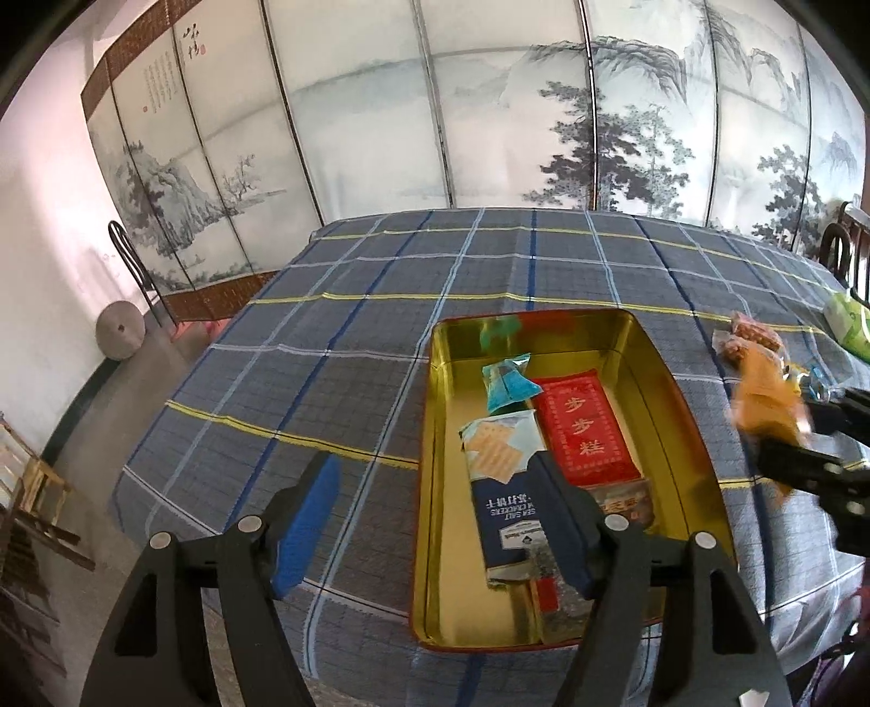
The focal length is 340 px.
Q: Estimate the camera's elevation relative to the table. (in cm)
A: 21.4 cm
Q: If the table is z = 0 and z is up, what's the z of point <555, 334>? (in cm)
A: 2.5 cm
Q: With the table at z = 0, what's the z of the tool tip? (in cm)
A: 9.9 cm
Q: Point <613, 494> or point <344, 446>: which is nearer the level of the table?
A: point <344, 446>
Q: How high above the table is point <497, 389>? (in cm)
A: 1.8 cm
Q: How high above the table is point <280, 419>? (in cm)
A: 0.0 cm
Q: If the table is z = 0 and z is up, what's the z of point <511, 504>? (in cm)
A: 1.8 cm
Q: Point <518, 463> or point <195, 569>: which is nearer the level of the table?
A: point <518, 463>
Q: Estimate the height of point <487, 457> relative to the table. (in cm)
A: 1.8 cm
